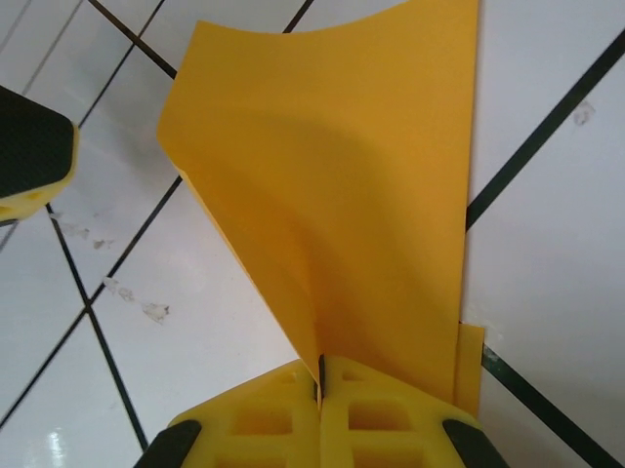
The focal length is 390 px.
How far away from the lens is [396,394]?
71 millimetres

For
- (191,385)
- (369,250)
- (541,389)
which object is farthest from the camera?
(191,385)

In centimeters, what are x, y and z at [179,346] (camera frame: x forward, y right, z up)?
(13.4, -4.6, -3.8)

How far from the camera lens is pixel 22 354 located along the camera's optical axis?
0.186m

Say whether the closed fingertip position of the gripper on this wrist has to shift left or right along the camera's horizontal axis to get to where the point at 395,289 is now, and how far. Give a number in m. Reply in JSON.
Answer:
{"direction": "right", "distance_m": 0.019}

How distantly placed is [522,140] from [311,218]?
0.191ft

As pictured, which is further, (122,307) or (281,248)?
(122,307)

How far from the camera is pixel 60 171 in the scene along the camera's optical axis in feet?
0.310

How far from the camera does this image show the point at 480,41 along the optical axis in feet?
0.343

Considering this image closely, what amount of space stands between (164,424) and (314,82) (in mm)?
124

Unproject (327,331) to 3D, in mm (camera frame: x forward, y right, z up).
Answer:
(103, 4, -25)

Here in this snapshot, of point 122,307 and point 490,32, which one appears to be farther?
point 122,307

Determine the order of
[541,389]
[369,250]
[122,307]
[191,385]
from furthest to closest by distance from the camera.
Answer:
[122,307]
[191,385]
[369,250]
[541,389]

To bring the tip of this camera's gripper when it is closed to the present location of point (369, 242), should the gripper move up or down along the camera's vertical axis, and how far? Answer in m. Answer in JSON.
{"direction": "up", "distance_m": 0.033}

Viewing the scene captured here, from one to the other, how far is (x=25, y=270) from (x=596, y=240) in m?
0.248

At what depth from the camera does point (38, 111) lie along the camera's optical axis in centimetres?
9.3

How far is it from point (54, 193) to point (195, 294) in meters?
0.055

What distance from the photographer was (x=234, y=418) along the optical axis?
2.64 inches

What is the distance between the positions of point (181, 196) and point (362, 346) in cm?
9.7

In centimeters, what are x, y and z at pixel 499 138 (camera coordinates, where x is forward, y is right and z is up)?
(9.6, 4.7, 2.5)

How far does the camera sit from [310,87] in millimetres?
126

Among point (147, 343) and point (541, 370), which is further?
point (147, 343)

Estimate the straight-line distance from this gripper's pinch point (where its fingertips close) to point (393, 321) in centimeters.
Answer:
2.3

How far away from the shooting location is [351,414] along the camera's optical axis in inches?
2.74

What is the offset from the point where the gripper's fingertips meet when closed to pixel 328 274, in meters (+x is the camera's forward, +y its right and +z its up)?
(0.014, 0.002, 0.024)

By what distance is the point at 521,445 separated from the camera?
0.256 feet
